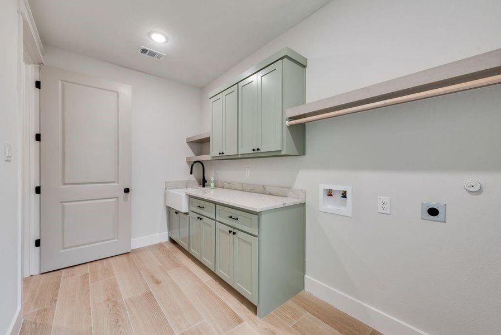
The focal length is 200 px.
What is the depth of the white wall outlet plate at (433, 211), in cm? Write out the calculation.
Opposite edges: (421, 212), (446, 212)
Actual size ~ 15.9 cm
Size in pixels = 446 - 421 = 25 px
Distance = focal length * actual size / size in pixels = 200 * 15.9 / 25 = 127.2 cm
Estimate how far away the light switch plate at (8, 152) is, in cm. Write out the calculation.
Opposite edges: (8, 142), (8, 161)
Actual size ~ 12.5 cm
Size in pixels = 161 - 142 = 19 px
Distance = focal length * actual size / size in pixels = 200 * 12.5 / 19 = 131.6 cm
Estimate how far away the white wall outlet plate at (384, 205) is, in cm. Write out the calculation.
Opposite edges: (384, 196), (384, 214)
Actual size ~ 13.0 cm
Size in pixels = 214 - 196 = 18 px
Distance = focal length * actual size / size in pixels = 200 * 13.0 / 18 = 144.4 cm
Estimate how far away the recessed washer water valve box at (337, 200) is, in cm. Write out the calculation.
Opposite edges: (319, 200), (351, 200)
Actual size ~ 29.2 cm
Size in pixels = 351 - 319 = 32 px
Distance = focal length * actual size / size in pixels = 200 * 29.2 / 32 = 182.5 cm
